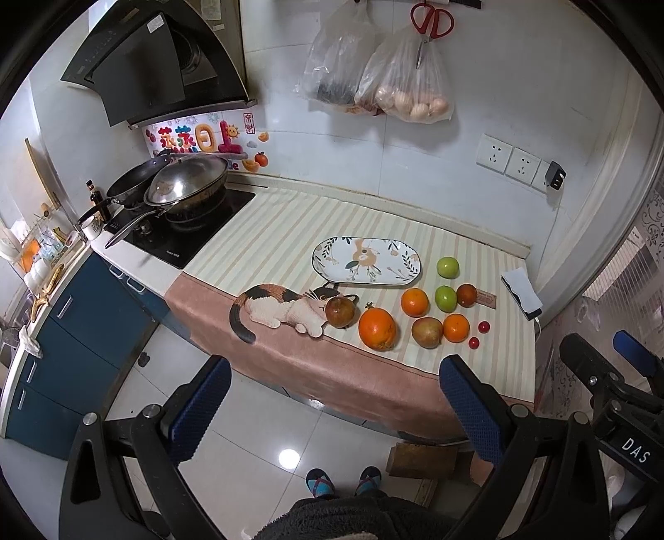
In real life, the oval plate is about 28.1 centimetres long.
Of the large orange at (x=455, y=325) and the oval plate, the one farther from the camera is the oval plate.
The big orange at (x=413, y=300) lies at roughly 54.1 centimetres from the camera.
